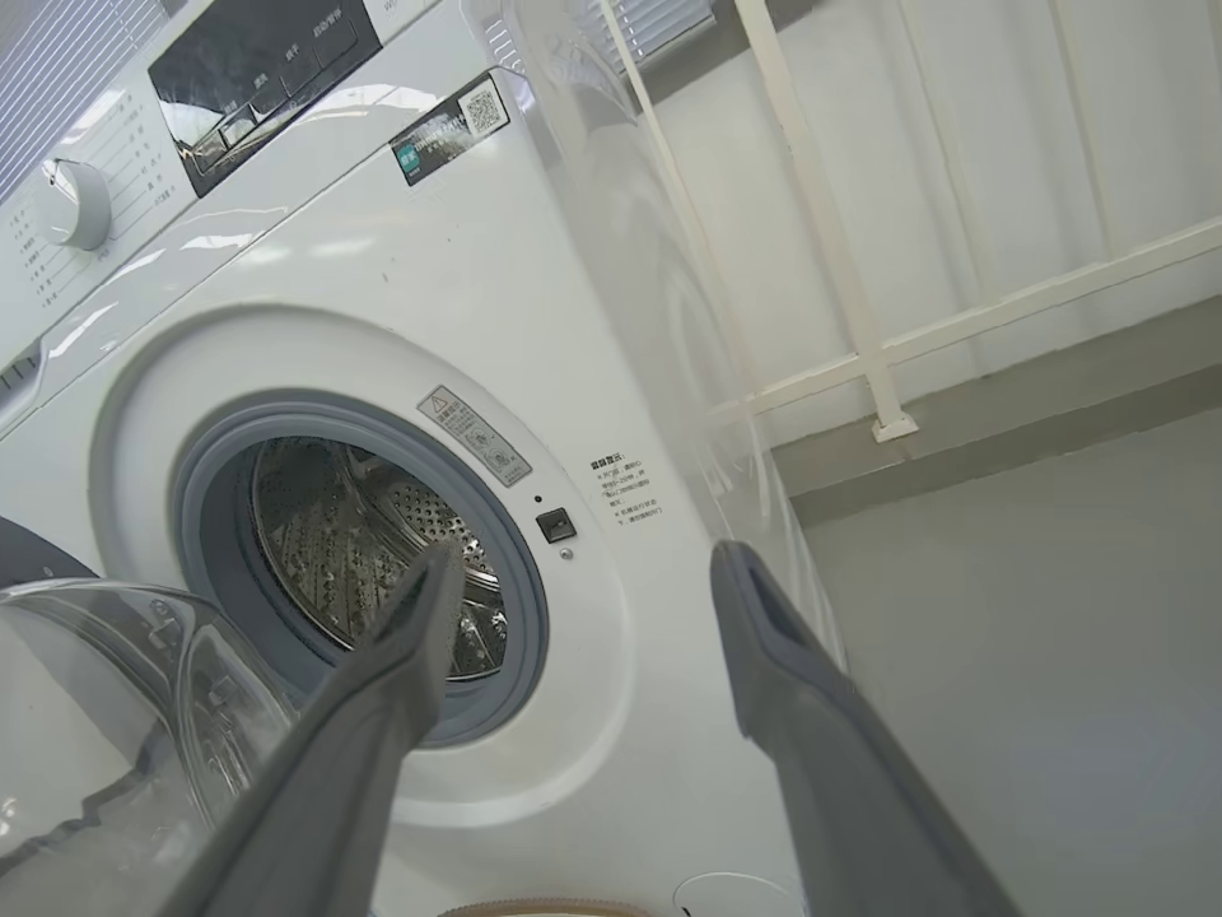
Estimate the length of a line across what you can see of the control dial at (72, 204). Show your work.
True span ≈ 5.5 cm
Edge pixels: (65, 247), (81, 161)
Span in the image = sqrt((81 - 65)^2 + (247 - 161)^2) = 87 px
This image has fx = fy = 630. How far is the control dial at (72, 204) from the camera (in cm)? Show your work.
Depth = focal length * true span / span in the image = 630 * 5.5 / 87 = 39.8 cm
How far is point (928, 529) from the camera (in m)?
0.930
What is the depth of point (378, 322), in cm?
36.7
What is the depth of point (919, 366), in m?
1.112
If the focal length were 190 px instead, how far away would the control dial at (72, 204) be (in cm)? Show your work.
Depth = focal length * true span / span in the image = 190 * 5.5 / 87 = 12.0 cm
